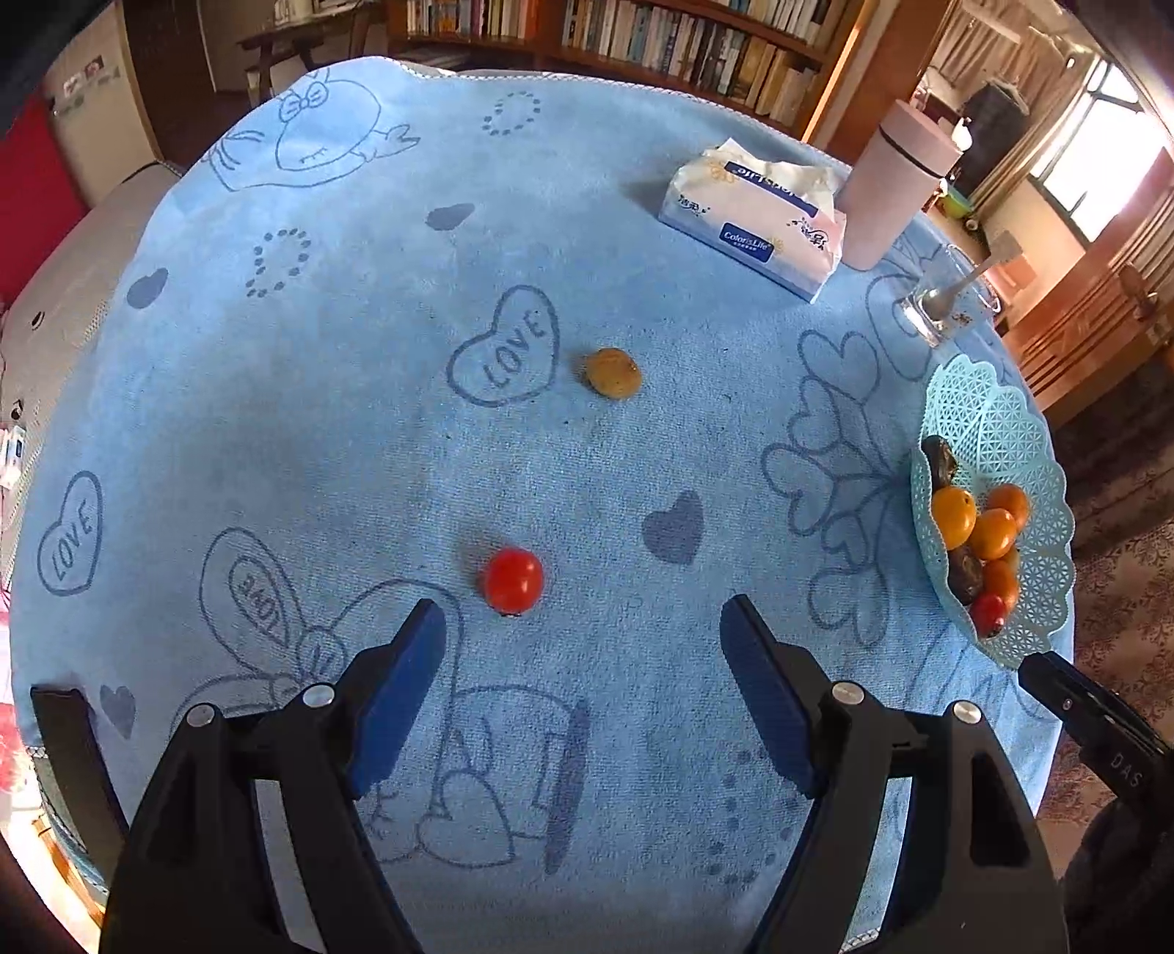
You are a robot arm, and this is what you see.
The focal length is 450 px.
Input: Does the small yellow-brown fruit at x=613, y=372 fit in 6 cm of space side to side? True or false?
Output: True
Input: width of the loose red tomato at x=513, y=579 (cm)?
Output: About 2.7 cm
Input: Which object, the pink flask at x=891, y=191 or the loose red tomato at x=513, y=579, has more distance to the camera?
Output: The pink flask
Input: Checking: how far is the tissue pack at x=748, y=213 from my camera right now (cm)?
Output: About 24.6 cm
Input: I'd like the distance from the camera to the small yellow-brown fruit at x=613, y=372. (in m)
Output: About 0.218 m
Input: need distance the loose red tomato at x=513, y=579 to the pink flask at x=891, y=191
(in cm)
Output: About 37.6 cm
